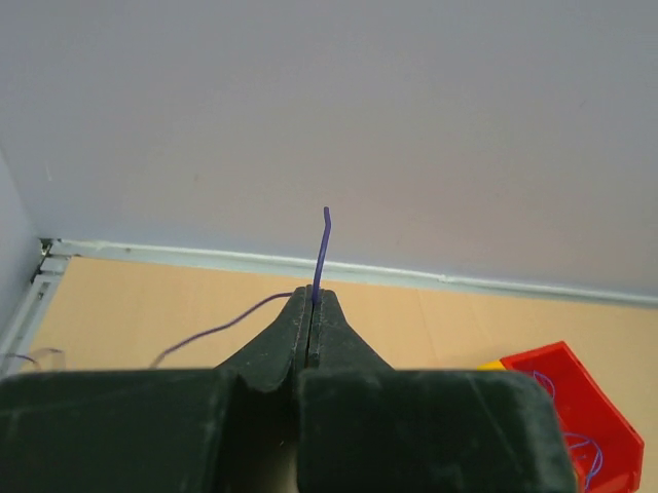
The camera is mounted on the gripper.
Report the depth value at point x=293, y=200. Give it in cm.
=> Around 55 cm.
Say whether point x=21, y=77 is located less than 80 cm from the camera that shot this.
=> Yes.
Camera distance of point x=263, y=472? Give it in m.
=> Around 0.06 m.
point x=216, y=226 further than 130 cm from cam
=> No.
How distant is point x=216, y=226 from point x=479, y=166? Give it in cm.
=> Around 37 cm.
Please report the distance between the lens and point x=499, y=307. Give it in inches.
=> Around 27 in.
